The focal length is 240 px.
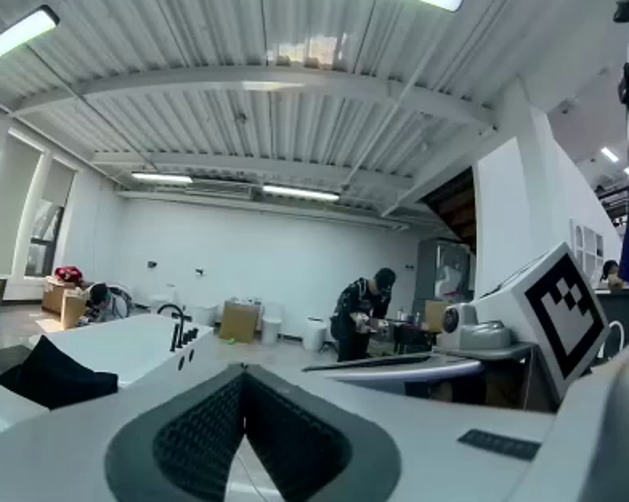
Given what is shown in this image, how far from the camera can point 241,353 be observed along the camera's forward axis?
3385mm

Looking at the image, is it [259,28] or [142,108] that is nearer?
[259,28]

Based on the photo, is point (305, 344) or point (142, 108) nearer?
point (142, 108)

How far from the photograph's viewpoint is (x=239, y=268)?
4807 millimetres

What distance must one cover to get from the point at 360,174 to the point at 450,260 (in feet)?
5.943

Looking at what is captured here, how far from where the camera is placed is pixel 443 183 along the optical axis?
334.9 cm

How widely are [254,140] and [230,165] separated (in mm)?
646

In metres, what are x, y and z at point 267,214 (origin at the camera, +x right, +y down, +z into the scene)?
(-0.980, -0.789, 5.013)

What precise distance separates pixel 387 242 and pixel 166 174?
4626 millimetres

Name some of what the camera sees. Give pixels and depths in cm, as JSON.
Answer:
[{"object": "bag", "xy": [56, 379], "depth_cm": 33.1}]

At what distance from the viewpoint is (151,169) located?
3.566m

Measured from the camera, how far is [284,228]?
504.3 cm

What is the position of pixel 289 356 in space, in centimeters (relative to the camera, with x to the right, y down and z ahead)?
(-34.8, 173.7, 379.0)

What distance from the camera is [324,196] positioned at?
391.1 cm

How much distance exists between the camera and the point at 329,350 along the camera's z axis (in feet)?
14.859

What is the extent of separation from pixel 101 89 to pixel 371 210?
496.7 cm

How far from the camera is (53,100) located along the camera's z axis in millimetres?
1428

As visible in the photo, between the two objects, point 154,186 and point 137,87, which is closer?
point 137,87
